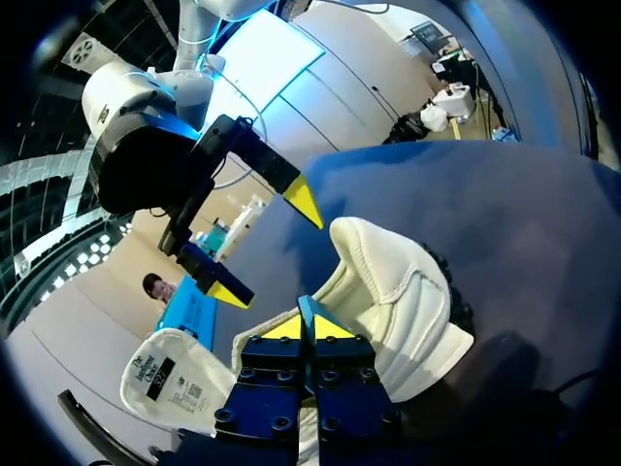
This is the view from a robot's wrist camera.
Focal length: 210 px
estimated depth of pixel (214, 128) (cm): 12
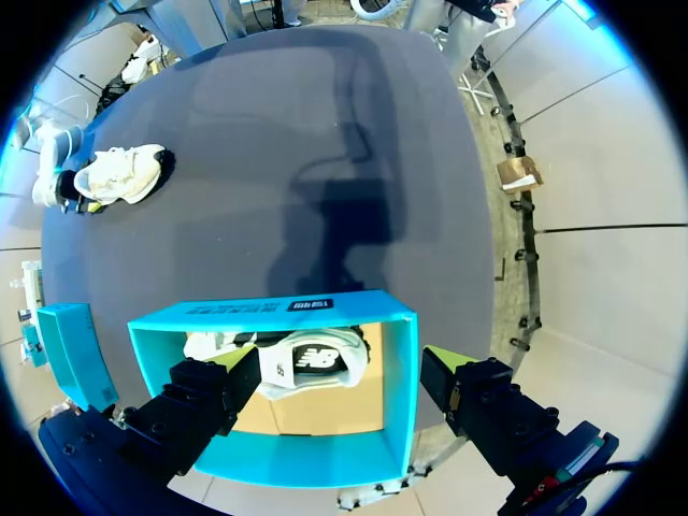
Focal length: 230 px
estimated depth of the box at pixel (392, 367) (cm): 30
